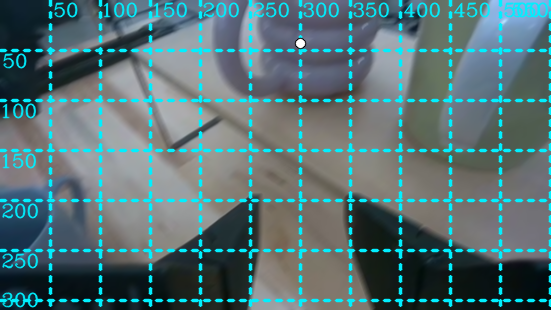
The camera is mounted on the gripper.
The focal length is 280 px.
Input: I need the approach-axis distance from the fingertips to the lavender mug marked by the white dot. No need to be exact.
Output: Approximately 10 centimetres.
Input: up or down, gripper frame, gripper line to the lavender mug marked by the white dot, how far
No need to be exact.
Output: Just 6 centimetres up.
